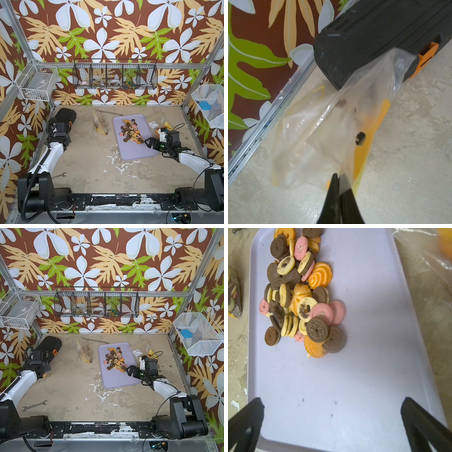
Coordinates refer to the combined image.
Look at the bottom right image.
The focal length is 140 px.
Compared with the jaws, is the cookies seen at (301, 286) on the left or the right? Left, I think.
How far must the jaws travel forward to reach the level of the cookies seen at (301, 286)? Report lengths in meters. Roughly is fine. I'd say 0.13 meters.
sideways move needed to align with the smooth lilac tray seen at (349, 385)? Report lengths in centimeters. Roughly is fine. Roughly 2 centimeters right.
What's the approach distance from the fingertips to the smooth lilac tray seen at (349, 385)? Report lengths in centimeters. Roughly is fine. Around 5 centimeters to go.
